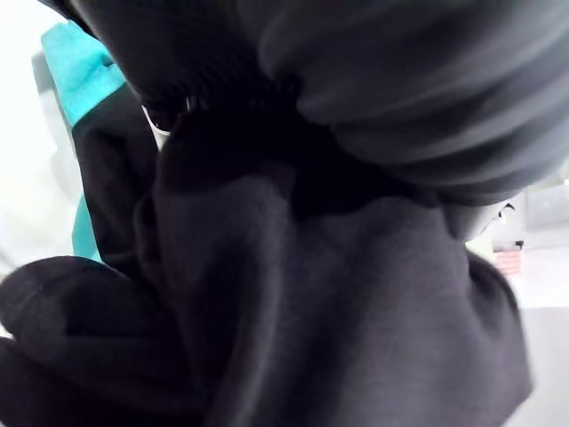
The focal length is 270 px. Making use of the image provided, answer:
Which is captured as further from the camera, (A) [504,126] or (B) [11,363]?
(B) [11,363]

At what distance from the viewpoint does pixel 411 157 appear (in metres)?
0.081

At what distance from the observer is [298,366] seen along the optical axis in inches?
3.29

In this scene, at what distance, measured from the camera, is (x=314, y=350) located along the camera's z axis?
3.33 inches

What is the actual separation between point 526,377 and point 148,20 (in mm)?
184

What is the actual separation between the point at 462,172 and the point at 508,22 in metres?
0.040

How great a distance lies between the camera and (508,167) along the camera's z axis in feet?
0.257

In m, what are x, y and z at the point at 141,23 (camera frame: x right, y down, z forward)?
(-0.039, -0.052, 0.070)

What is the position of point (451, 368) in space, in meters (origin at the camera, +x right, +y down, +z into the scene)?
(0.055, 0.051, 0.093)

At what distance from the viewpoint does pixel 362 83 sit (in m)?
0.067

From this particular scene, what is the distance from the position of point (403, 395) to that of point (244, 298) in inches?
2.32

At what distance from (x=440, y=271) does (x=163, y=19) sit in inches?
4.41

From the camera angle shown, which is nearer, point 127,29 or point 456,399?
point 127,29

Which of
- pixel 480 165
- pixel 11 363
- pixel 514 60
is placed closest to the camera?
pixel 514 60

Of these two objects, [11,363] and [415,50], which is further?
[11,363]

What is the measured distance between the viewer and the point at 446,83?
6.1 cm

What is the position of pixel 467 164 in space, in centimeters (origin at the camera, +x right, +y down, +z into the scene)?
(5.2, -1.7, 7.9)

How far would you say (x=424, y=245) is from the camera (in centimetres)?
9.0

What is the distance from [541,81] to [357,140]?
0.146 ft

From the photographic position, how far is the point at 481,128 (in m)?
0.070

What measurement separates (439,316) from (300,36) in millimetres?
96

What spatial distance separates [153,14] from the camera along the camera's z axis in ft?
0.220

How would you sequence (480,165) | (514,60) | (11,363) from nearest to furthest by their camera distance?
(514,60) < (480,165) < (11,363)
